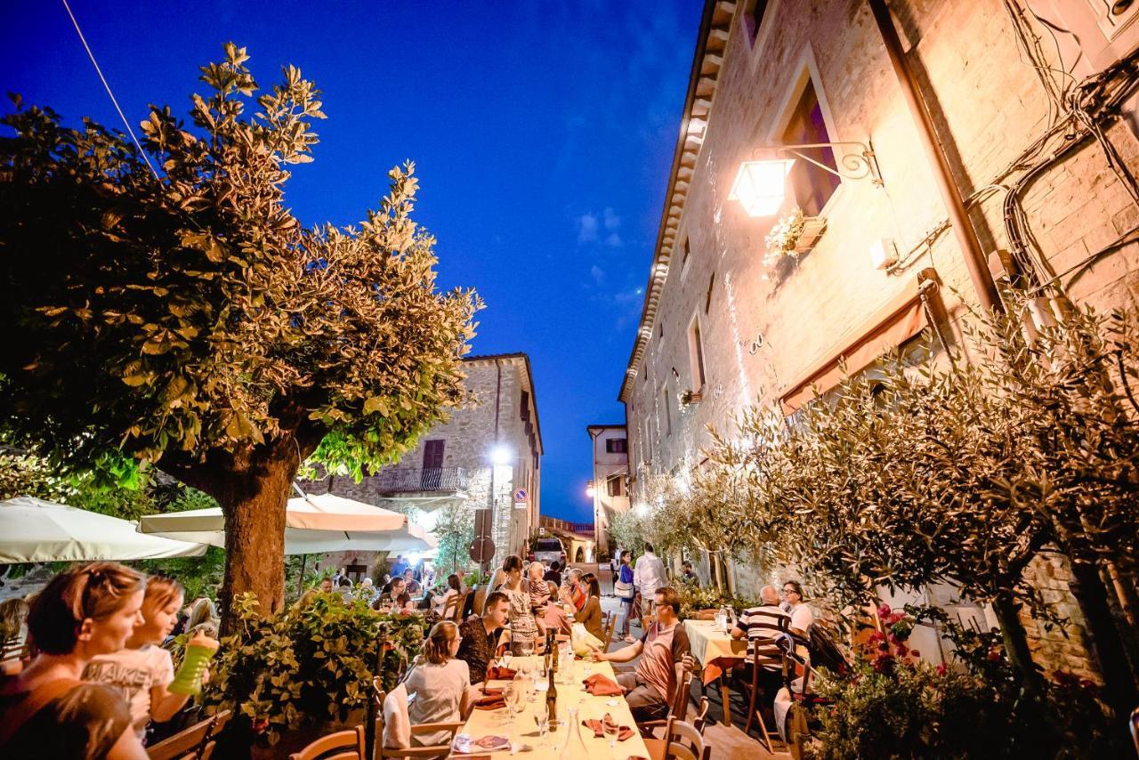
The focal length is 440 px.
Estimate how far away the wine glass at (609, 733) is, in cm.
336.0
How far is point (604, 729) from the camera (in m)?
3.34
